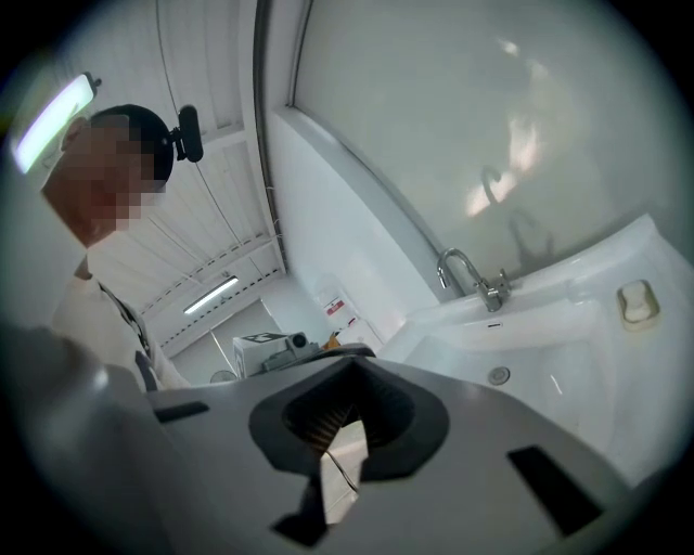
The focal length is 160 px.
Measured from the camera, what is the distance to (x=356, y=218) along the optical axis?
2.810 ft

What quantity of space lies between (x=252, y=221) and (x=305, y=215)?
1.540 metres

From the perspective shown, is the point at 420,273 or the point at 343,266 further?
the point at 343,266

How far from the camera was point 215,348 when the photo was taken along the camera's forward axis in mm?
3725

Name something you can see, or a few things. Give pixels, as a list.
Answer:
- cream soap dish (635, 305)

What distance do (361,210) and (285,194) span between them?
47.73 inches

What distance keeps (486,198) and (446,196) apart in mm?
157

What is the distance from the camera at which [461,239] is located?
0.600 metres

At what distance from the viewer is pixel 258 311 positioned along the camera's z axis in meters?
4.363

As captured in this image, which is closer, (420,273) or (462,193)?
(462,193)

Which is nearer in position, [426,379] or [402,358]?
[426,379]

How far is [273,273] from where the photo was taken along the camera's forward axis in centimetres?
455.4

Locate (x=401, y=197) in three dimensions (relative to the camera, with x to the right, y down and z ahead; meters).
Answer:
(0.238, -0.385, 0.734)

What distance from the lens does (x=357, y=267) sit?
1149 millimetres

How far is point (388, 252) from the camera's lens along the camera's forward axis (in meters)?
0.794

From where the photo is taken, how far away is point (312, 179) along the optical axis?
0.983 m

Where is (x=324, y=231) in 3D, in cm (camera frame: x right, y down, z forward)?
(-22.3, -36.5, 127.2)

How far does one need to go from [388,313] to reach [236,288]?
14.869 feet
